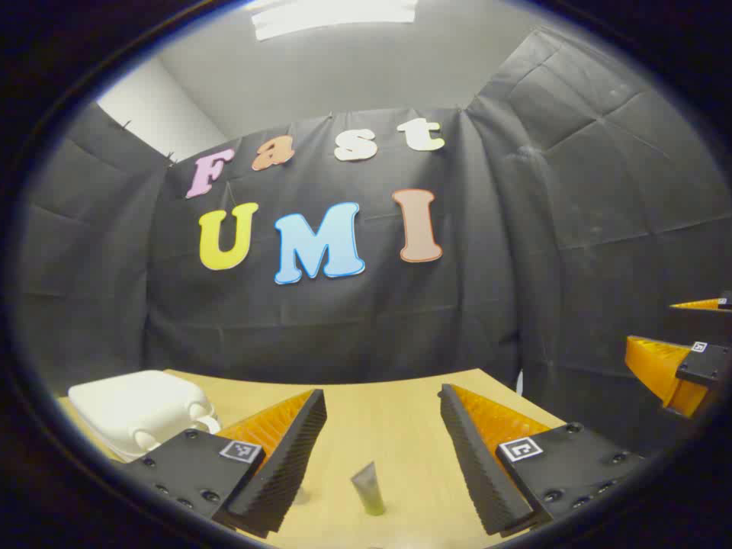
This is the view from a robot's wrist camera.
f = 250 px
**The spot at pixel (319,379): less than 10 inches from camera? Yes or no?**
No

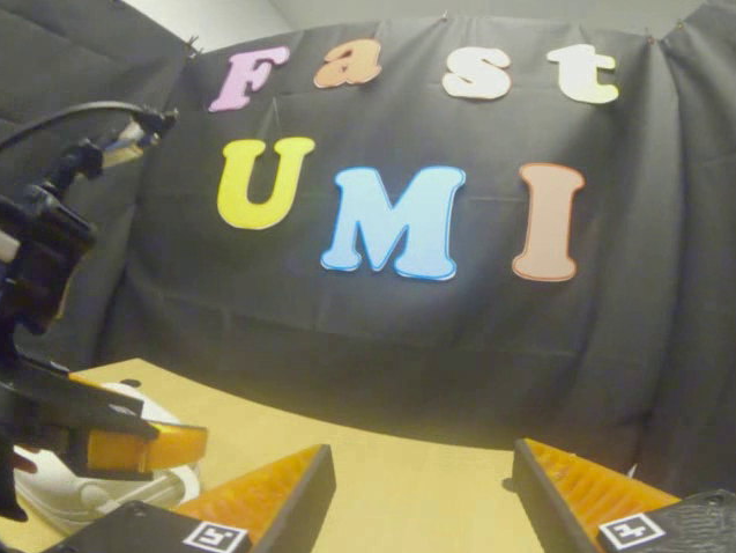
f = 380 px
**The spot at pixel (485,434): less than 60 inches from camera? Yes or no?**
Yes

